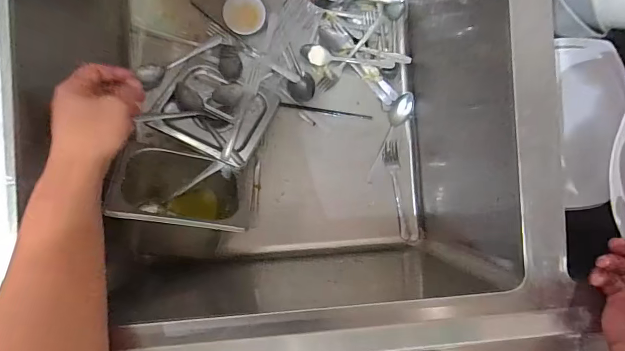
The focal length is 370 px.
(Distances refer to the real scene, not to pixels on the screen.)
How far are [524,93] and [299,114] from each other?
36.9 centimetres

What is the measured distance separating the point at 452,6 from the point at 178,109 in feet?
1.653

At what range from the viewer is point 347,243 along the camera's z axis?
0.673 metres

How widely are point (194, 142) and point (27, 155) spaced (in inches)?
9.93

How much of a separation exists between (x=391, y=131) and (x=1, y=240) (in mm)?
566

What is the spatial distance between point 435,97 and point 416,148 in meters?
0.100

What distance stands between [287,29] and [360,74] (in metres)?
0.154

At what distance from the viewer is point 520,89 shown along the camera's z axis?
401mm

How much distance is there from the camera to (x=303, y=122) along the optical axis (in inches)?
26.42

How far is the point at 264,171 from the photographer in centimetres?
66.7

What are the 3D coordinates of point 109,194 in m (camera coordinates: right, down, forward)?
(-0.256, 0.024, 0.471)

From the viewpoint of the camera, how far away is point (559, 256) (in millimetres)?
399

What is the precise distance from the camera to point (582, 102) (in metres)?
0.500

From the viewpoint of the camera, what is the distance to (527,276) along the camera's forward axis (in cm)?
39.7

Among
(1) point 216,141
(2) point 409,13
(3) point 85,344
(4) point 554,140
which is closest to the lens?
(3) point 85,344

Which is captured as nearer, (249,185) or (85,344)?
(85,344)

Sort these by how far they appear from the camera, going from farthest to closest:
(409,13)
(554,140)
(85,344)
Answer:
1. (409,13)
2. (554,140)
3. (85,344)

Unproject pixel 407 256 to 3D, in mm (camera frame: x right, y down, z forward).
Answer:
(171, 146, 675)

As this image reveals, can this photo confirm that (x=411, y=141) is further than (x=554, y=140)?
Yes

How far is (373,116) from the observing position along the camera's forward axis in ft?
2.238

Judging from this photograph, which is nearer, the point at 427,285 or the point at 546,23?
the point at 546,23

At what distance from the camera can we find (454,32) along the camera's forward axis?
2.186 feet

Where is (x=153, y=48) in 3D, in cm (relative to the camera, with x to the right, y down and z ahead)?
(-27.7, -22.1, 65.2)
